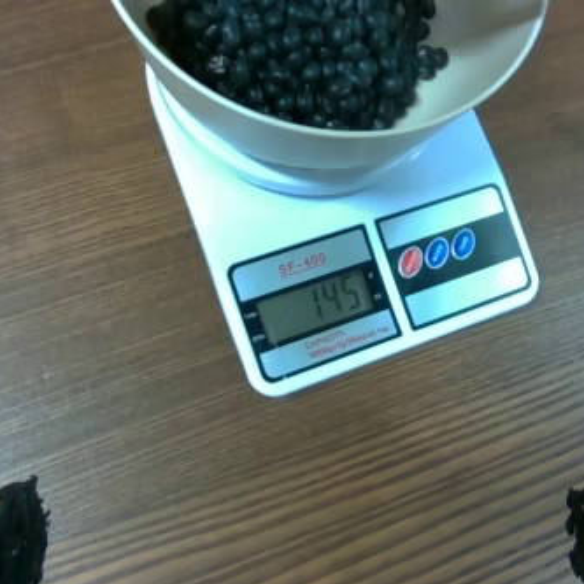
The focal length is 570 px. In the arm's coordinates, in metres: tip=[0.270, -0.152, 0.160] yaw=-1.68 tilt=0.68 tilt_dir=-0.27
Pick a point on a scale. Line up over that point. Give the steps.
Scale: at (369, 260)
Where the gripper would land: (269, 468)
Gap right in the picture ≈ 0.043 m
Gap up in the picture ≈ 0.096 m
Picture right, in the arm's axes = (cos(yaw), sin(yaw)) = (cos(-1.68), sin(-1.68)) = (-0.109, -0.994)
Picture up, in the arm's axes = (-sin(yaw), cos(yaw)) = (0.994, -0.109)
Move = gap right * picture right + gap up * picture up = 0.043 * (-0.109, -0.994) + 0.096 * (0.994, -0.109) = (0.091, -0.053) m
Goal = tip + move = (0.270, -0.152) + (0.091, -0.053) = (0.361, -0.205) m
Distance to move = sqrt(0.091^2 + (-0.053)^2) = 0.105 m
Lined up to begin with (within 0.02 m)? 0.105 >= 0.02, so no
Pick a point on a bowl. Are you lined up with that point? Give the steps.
Bowl: at (486, 28)
Where the gripper would land: (269, 468)
Gap right in the picture ≈ 0.084 m
Gap up in the picture ≈ 0.186 m
Picture right, in the arm's axes = (cos(yaw), sin(yaw)) = (cos(-1.68), sin(-1.68)) = (-0.109, -0.994)
Picture up, in the arm's axes = (-sin(yaw), cos(yaw)) = (0.994, -0.109)
Move = gap right * picture right + gap up * picture up = 0.084 * (-0.109, -0.994) + 0.186 * (0.994, -0.109) = (0.176, -0.104) m
Goal = tip + move = (0.270, -0.152) + (0.176, -0.104) = (0.446, -0.256) m
Distance to move = sqrt(0.176^2 + (-0.104)^2) = 0.204 m
Lined up (within 0.02 m)? 0.204 >= 0.02, so no
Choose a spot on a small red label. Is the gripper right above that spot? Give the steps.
Small red label: at (413, 255)
Where the gripper would land: (269, 468)
Gap right in the picture ≈ 0.064 m
Gap up in the picture ≈ 0.101 m
Picture right, in the arm's axes = (cos(yaw), sin(yaw)) = (cos(-1.68), sin(-1.68)) = (-0.109, -0.994)
Picture up, in the arm's axes = (-sin(yaw), cos(yaw)) = (0.994, -0.109)
Move = gap right * picture right + gap up * picture up = 0.064 * (-0.109, -0.994) + 0.101 * (0.994, -0.109) = (0.093, -0.075) m
Goal = tip + move = (0.270, -0.152) + (0.093, -0.075) = (0.363, -0.227) m
Distance to move = sqrt(0.093^2 + (-0.075)^2) = 0.119 m
Lined up (within 0.02 m)? 0.119 >= 0.02, so no
